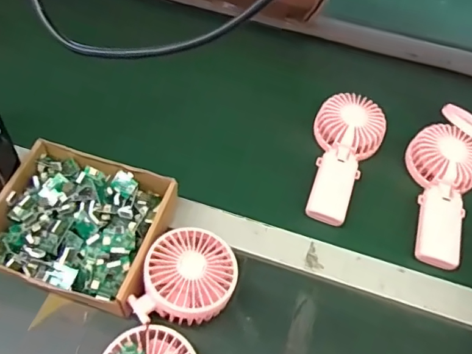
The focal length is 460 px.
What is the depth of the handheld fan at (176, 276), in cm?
45.7
